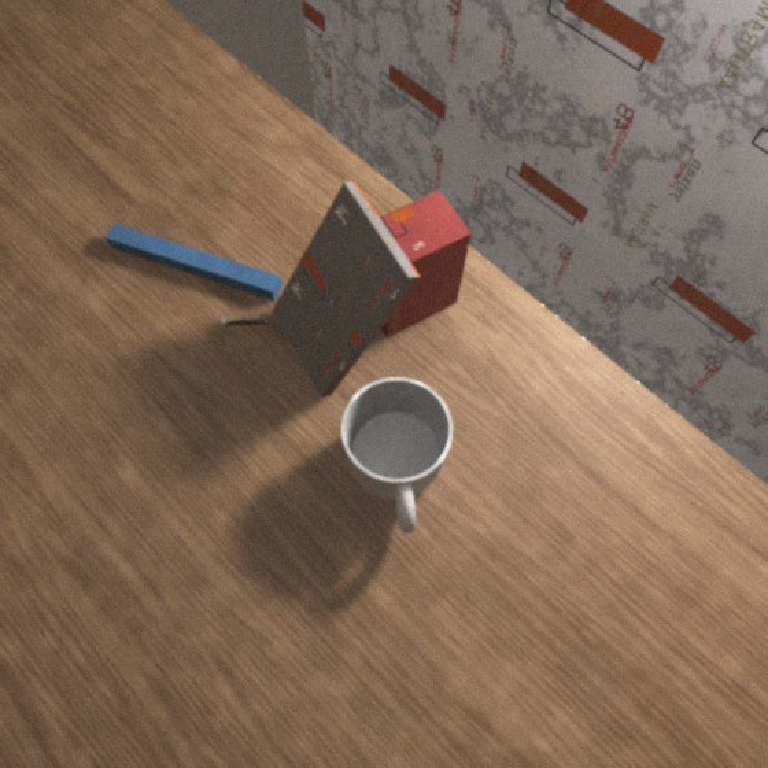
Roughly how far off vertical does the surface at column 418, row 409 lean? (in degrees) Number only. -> 4
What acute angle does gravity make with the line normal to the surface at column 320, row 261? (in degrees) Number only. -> 57
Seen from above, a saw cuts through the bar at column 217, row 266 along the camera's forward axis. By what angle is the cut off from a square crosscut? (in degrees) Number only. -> 20
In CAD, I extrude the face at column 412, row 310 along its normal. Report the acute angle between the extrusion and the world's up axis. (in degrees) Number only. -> 90
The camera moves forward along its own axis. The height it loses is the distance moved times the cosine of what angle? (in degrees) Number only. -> 23
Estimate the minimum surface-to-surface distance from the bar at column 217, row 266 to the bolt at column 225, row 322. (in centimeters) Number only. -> 1.9
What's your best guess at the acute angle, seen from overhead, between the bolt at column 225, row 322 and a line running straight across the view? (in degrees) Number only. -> 1
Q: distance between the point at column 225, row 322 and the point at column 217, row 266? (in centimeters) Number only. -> 4.8
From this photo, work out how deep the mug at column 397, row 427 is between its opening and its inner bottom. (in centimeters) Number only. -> 5.3
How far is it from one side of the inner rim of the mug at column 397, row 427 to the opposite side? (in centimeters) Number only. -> 6.8
